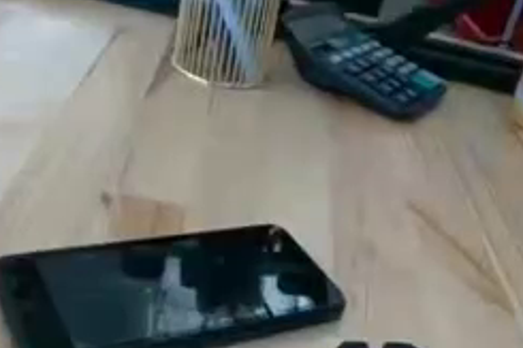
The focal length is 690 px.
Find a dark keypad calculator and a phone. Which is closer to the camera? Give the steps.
Dark keypad calculator: at (349, 65), depth: about 60.3 cm
Phone: at (112, 306), depth: about 30.1 cm
Depths: 30.1 < 60.3
Closer: phone
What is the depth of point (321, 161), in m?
0.475
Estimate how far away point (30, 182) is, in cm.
36.9
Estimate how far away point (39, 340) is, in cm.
27.3
